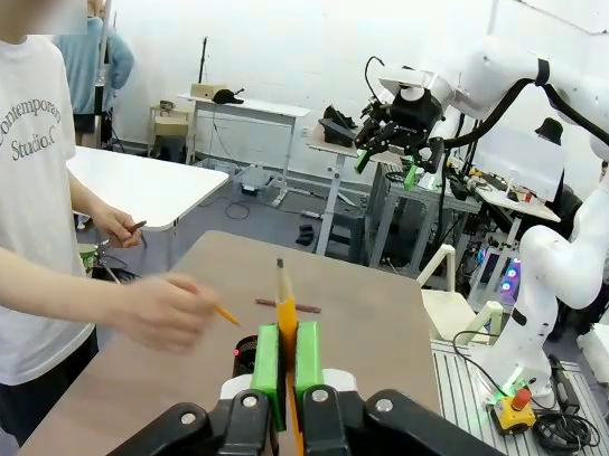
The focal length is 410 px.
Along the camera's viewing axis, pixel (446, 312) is 133.0 cm out.
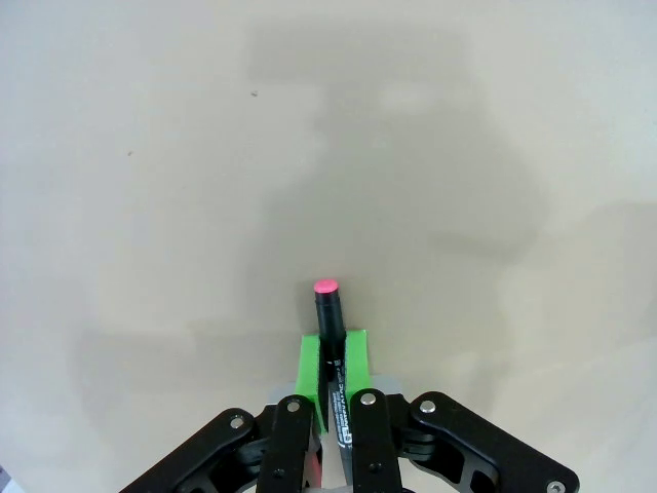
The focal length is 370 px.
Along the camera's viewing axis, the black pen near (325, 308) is 14.3 cm out.
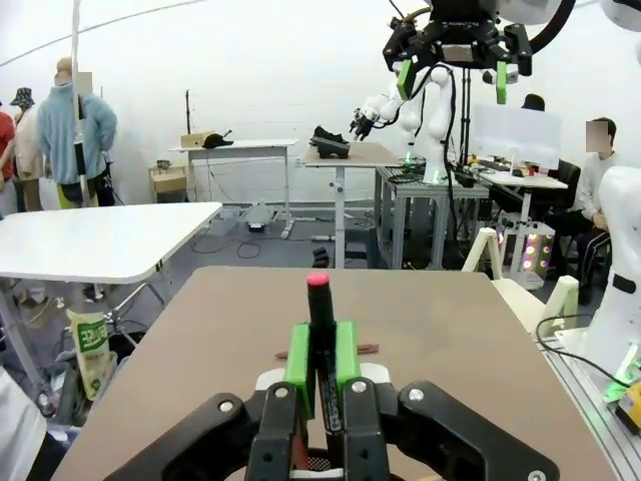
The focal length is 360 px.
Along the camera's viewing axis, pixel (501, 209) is 265.8 cm out.
